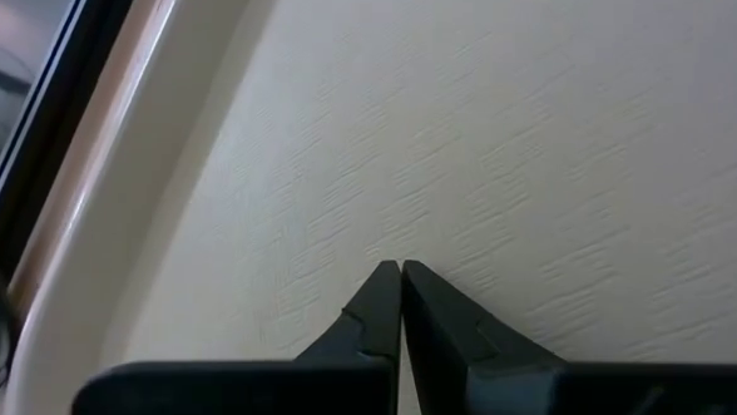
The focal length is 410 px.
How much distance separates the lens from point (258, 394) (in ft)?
0.116

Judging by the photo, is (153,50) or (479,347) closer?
(479,347)

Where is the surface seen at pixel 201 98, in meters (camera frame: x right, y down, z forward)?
(-0.066, -0.043, 0.162)

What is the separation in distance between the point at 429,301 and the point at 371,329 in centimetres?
1.7

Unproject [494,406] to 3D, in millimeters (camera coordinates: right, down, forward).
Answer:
(15, 24, 48)

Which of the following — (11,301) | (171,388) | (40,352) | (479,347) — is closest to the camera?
(171,388)

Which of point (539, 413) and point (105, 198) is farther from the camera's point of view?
point (105, 198)

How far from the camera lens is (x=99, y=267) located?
16.2cm

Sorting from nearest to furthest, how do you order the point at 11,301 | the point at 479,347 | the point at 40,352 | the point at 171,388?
the point at 171,388 < the point at 479,347 < the point at 40,352 < the point at 11,301

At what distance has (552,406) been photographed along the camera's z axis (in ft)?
0.117

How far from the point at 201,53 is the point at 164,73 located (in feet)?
0.053

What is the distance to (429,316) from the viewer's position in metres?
0.076

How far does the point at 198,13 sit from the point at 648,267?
0.173m

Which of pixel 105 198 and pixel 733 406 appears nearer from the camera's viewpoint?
pixel 733 406

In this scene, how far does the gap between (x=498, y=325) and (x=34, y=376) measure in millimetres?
182

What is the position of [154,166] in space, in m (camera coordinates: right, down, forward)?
(-0.085, -0.016, 0.162)

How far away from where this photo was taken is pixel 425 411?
3.22 inches

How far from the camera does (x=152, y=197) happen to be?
0.163 m

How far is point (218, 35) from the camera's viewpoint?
16.2cm

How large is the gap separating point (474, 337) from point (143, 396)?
0.158 feet

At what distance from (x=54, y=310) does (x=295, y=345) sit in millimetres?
110

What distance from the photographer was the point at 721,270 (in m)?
0.077

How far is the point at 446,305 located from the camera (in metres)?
0.078
